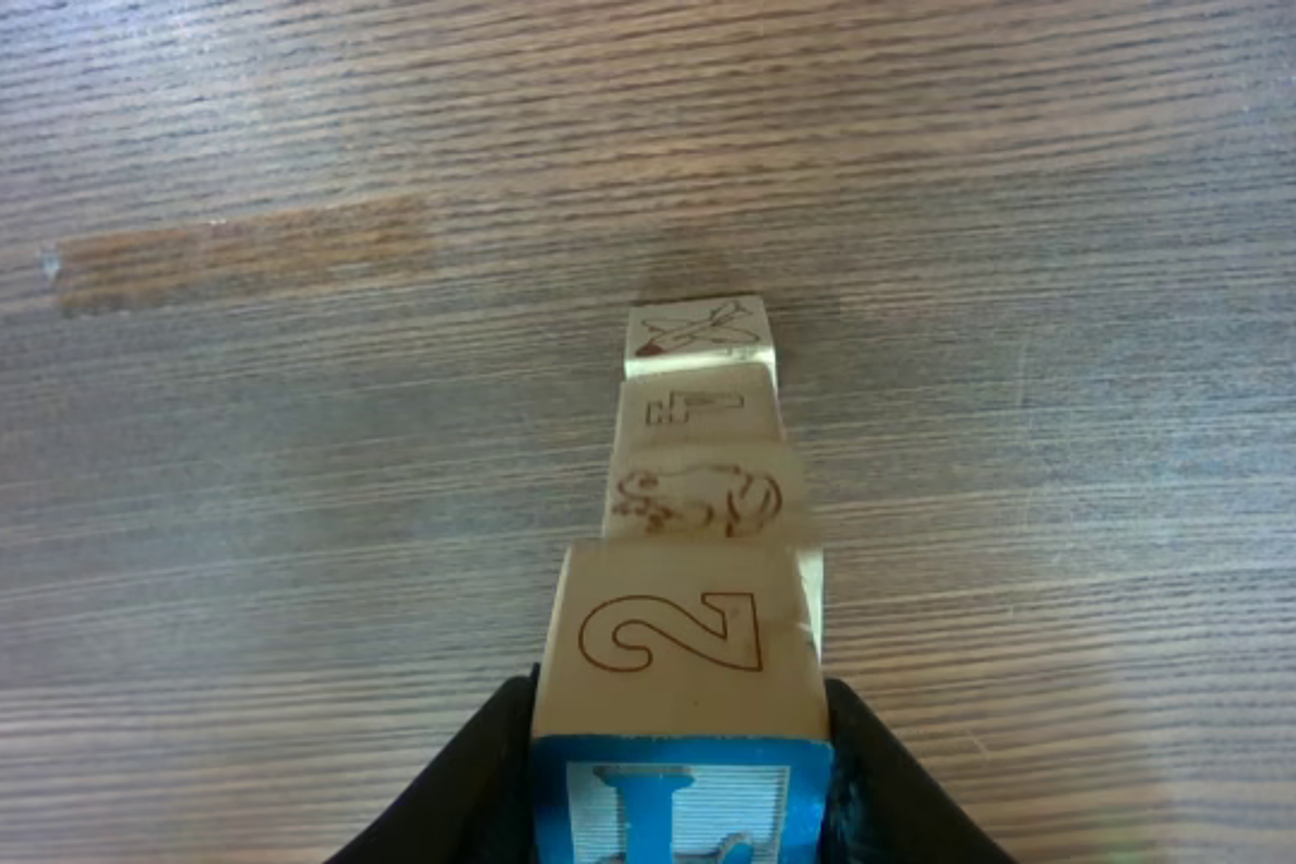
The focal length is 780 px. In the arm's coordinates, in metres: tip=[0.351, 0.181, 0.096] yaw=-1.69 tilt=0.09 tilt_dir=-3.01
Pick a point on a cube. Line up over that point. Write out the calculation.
Cube: at (678, 716)
Where the gripper would land: (677, 715)
Error right in the picture ≈ 0.000 m
Error up in the picture ≈ 0.015 m
Picture right, in the arm's axes = (cos(yaw), sin(yaw)) = (cos(-1.69), sin(-1.69)) = (-0.119, -0.993)
Picture up, in the arm's axes = (-sin(yaw), cos(yaw)) = (0.993, -0.119)
Move = error right · picture right + error up · picture up = 0.000 · (-0.119, -0.993) + 0.015 · (0.993, -0.119) = (0.015, -0.002) m
New position = tip + move = (0.351, 0.181) + (0.015, -0.002) = (0.366, 0.179) m
Length of the move = √(0.015² + (-0.002)²) = 0.015 m
Lined up already (within 0.02 m)? 0.015 < 0.02, so yes
